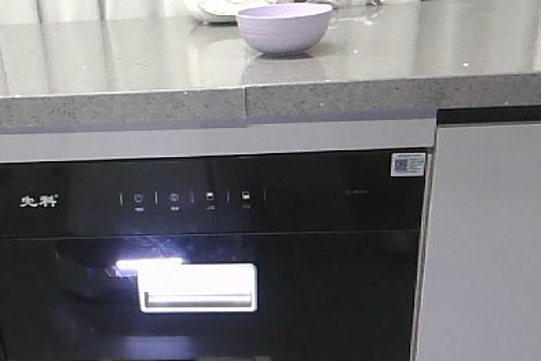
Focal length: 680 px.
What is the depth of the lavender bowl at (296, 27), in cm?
90.7
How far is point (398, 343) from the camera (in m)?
0.958
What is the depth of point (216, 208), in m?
0.898
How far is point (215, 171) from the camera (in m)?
0.877
